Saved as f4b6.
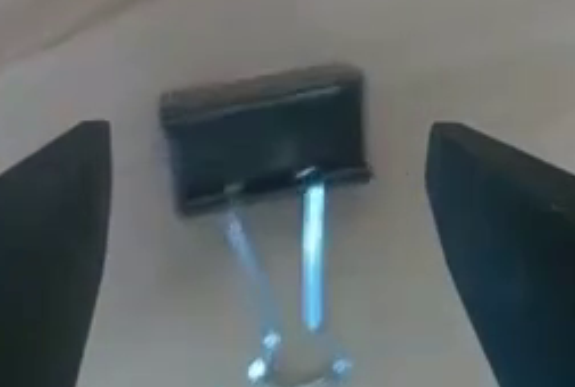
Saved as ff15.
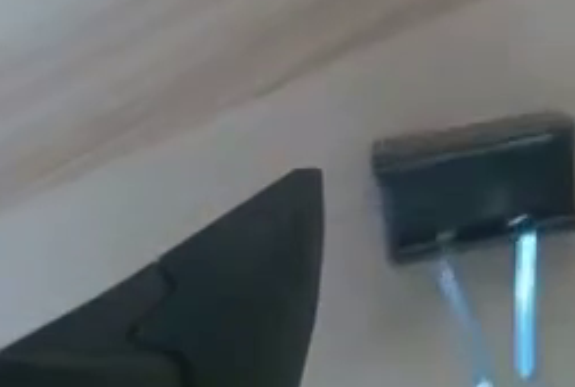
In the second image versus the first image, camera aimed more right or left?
Left.
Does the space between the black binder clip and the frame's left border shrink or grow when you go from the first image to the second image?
Grow.
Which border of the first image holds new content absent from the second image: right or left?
Right.
